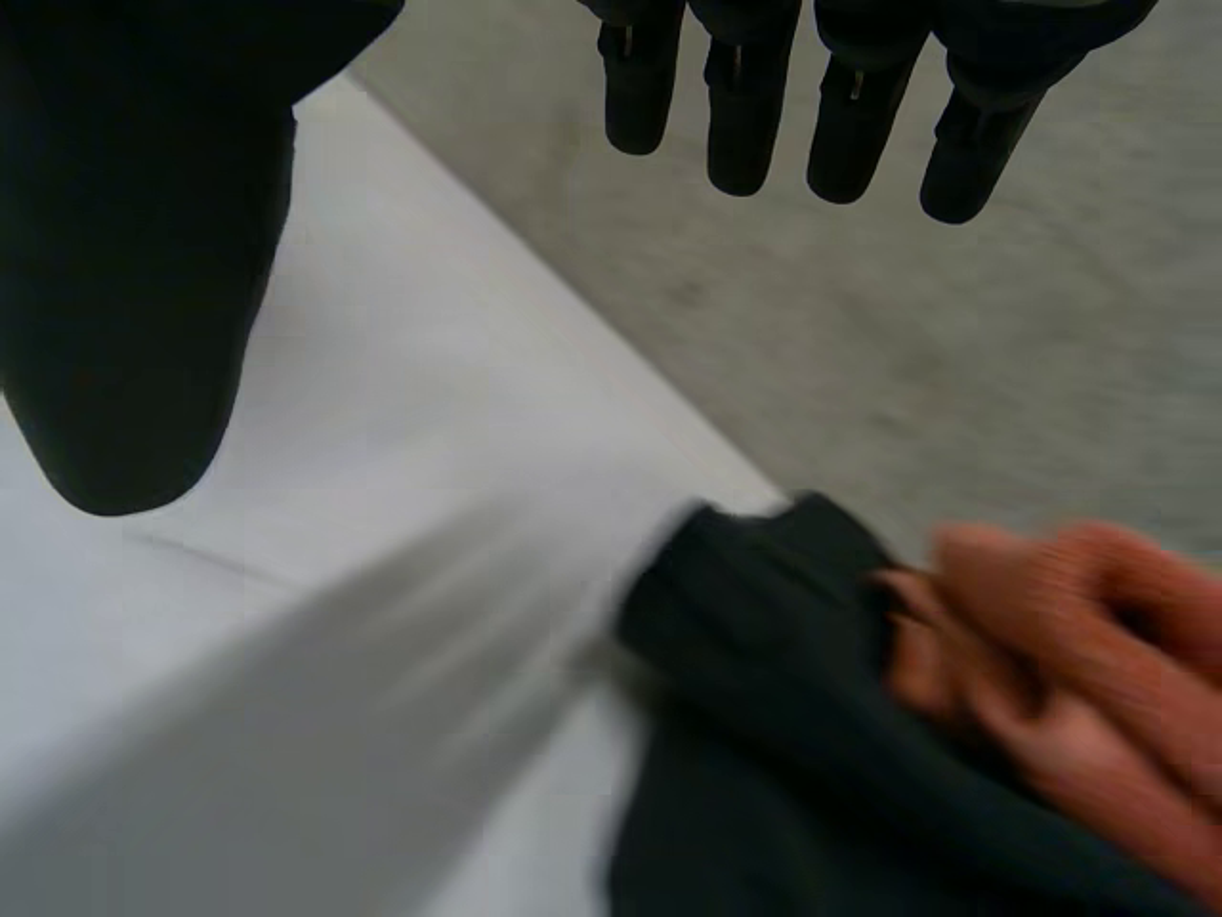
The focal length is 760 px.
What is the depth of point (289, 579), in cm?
25.0
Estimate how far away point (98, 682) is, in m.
0.188
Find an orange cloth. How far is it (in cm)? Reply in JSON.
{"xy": [1066, 650], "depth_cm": 20.7}
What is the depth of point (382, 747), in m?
0.227
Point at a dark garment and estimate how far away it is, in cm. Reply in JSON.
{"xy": [795, 797], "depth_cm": 23.5}
